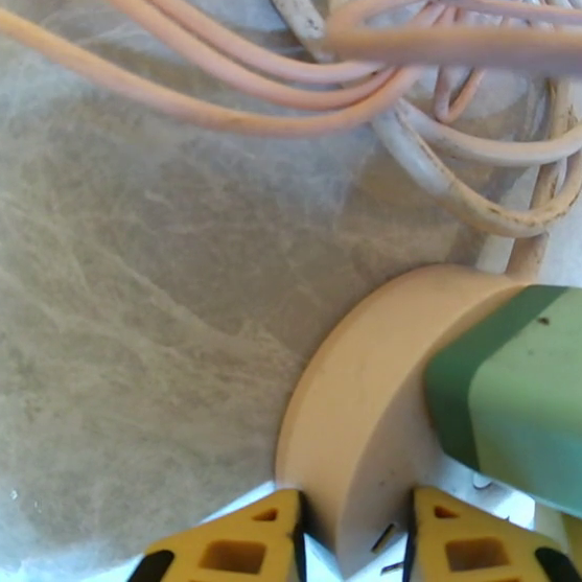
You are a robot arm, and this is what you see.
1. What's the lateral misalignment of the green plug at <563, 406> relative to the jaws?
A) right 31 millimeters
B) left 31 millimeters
A
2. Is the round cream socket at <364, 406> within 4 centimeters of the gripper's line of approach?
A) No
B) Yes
B
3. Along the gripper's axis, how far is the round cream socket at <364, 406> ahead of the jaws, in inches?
0.2 inches
